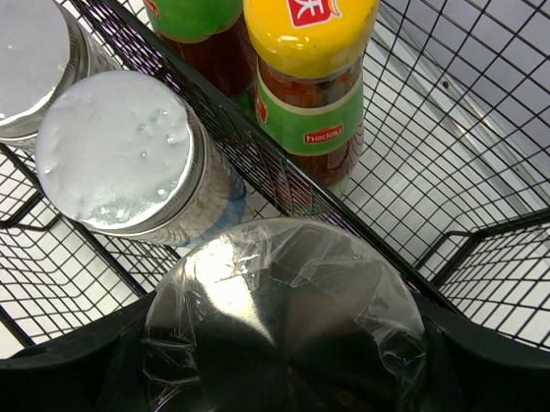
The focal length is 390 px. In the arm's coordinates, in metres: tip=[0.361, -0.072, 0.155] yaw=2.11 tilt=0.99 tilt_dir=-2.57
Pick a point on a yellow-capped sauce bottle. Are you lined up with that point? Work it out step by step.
Yellow-capped sauce bottle: pixel (307, 62)
Spot straight below the gripper: (284, 281)
Gap right in the image: about 0.010 m
Gap up in the image: about 0.052 m
Image right, in the arm's axes = (cos(yaw), sin(yaw)) = (cos(2.11), sin(2.11)) = (-0.513, 0.858)
Image up, in the arm's axes = (-sin(yaw), cos(yaw)) = (-0.858, -0.513)
Move = gap right * image right + gap up * image up = 0.010 * (-0.513, 0.858) + 0.052 * (-0.858, -0.513) = (-0.050, -0.018) m
New position = tip + move = (0.361, -0.072) + (-0.050, -0.018) = (0.311, -0.090) m
Distance to move = sqrt((-0.050)^2 + (-0.018)^2) = 0.053 m
Lined up (within 0.02 m)? 0.053 >= 0.02, so no
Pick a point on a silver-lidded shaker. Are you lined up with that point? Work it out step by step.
Silver-lidded shaker: pixel (282, 337)
Spot straight below the gripper: (284, 281)
Gap right in the image: about 0.004 m
Gap up in the image: about -0.012 m
Image right, in the arm's axes = (cos(yaw), sin(yaw)) = (cos(2.11), sin(2.11)) = (-0.513, 0.858)
Image up, in the arm's axes = (-sin(yaw), cos(yaw)) = (-0.858, -0.513)
Move = gap right * image right + gap up * image up = 0.004 * (-0.513, 0.858) + (-0.012) * (-0.858, -0.513) = (0.008, 0.010) m
New position = tip + move = (0.361, -0.072) + (0.008, 0.010) = (0.369, -0.062) m
Distance to move = sqrt(0.008^2 + 0.010^2) = 0.013 m
Lined up (within 0.02 m)? 0.013 < 0.02, so yes
